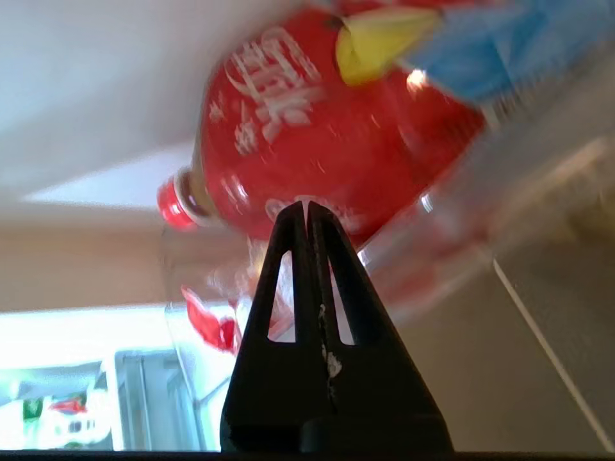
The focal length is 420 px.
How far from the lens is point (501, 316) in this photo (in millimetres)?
570

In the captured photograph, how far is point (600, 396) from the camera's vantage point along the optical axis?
55.9cm

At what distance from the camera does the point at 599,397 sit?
1.834 feet

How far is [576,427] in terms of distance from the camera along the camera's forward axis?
1.614ft

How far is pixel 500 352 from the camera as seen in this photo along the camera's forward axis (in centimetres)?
51.3
